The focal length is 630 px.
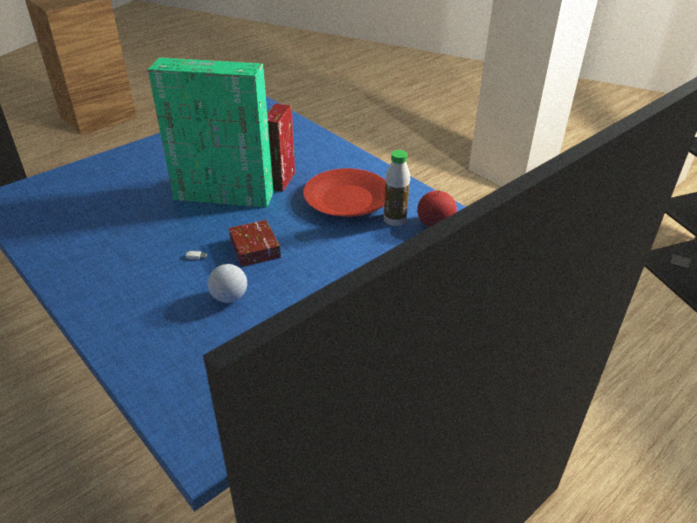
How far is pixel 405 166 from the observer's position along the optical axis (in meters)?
1.221

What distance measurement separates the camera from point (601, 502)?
1.500 m

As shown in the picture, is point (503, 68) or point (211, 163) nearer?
point (211, 163)

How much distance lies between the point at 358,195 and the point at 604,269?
57.5 cm

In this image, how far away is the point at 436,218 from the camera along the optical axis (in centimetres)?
123.8

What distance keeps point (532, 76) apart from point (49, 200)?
1657mm

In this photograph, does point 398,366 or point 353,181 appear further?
point 353,181

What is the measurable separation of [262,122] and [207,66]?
0.470ft

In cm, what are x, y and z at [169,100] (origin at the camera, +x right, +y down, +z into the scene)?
(-34.2, -30.7, 121.0)

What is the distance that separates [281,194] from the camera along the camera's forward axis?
4.517 ft

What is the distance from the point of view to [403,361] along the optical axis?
25.63 inches

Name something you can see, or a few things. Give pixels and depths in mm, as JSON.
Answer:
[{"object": "ball", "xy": [227, 283], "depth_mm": 1065}, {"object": "box", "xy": [280, 145], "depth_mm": 1319}, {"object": "plate", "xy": [346, 192], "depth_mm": 1379}]

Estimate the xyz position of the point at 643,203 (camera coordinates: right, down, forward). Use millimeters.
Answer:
(431, -85, 924)

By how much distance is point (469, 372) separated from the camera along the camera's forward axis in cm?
78.6

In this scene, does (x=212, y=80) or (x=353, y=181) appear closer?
(x=212, y=80)

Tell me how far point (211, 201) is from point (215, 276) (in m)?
0.323

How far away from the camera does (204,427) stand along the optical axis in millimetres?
905

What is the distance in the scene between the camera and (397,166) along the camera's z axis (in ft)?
3.984
